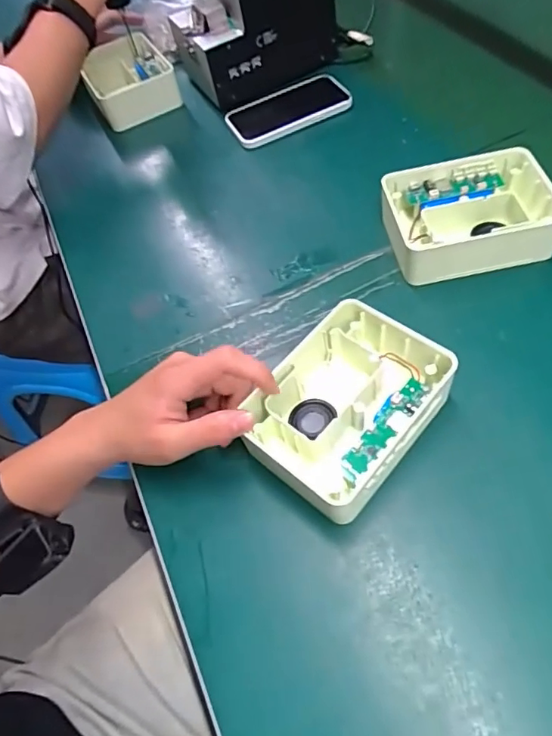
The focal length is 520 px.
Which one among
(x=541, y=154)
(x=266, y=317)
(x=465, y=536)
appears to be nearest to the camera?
(x=465, y=536)

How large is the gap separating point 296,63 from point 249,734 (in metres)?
0.695

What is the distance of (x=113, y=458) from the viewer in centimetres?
38.9

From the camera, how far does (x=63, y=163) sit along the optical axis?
0.750 meters

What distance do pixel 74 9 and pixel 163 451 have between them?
51.5cm

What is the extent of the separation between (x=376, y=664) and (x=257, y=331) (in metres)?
0.273

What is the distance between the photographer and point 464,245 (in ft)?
1.432

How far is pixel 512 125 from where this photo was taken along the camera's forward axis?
0.592 m

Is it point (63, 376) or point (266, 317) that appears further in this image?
point (63, 376)

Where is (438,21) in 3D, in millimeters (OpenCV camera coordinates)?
(238, -509, 737)

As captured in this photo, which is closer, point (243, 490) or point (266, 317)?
point (243, 490)

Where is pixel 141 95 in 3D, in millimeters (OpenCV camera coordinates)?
(-174, -353, 668)

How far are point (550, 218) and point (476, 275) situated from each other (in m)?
0.075

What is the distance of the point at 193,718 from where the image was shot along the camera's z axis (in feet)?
1.554

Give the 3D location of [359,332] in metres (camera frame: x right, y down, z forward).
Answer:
(0.068, -0.029, 0.421)

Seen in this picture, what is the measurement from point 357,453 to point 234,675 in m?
0.158

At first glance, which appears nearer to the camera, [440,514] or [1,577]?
[440,514]

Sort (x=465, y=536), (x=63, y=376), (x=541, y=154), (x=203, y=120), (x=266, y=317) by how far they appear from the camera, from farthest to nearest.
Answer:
(x=63, y=376)
(x=203, y=120)
(x=541, y=154)
(x=266, y=317)
(x=465, y=536)

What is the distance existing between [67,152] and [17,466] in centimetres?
51.6

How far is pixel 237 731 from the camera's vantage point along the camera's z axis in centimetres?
31.8

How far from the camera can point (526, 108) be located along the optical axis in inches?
23.48

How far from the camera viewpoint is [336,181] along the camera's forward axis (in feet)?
1.925

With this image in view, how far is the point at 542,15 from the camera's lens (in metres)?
0.774
